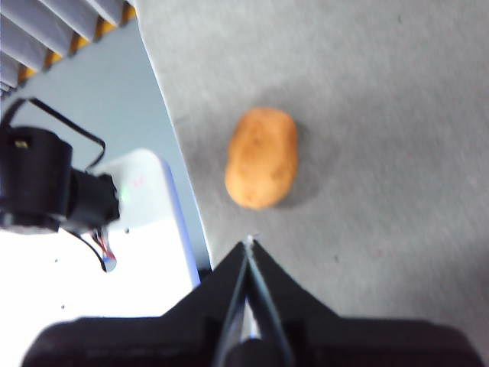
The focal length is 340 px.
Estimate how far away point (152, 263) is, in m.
0.351
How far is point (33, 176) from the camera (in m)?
0.263
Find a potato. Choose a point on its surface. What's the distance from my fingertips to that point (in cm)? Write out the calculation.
Where the fingertips would meet: at (250, 248), depth ≈ 13.4 cm
Potato: at (262, 160), depth ≈ 28.3 cm
Forward = object depth − fingertip depth = 28.3 − 13.4 = 14.9 cm
Right of the fingertips ≈ 1.0 cm
Down from the fingertips ≈ -4.4 cm
Total distance = √(forward² + right² + down²) = √(14.9² + 1.0² + (-4.4)²) = 15.6 cm
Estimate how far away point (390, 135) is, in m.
0.310
